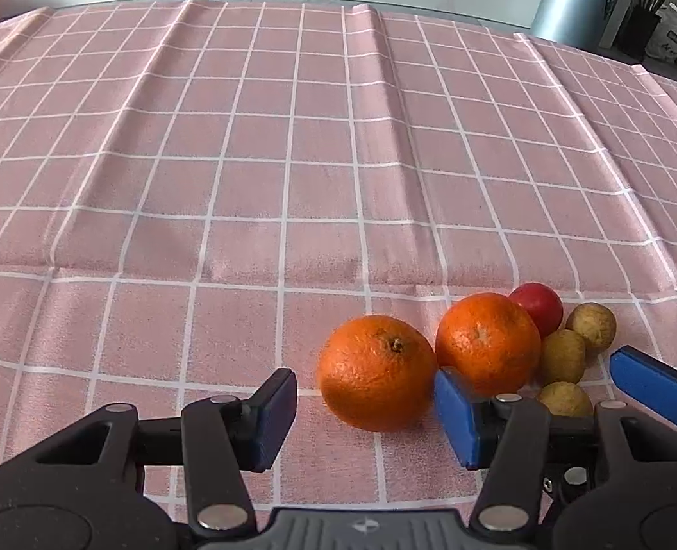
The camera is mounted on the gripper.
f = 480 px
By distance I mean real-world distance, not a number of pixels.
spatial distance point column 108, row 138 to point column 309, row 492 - 234 millimeters
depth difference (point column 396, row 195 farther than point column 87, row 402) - 89 millimeters
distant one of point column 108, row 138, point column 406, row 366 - Point column 108, row 138
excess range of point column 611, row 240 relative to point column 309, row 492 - 102 millimeters
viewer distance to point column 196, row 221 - 234 millimeters
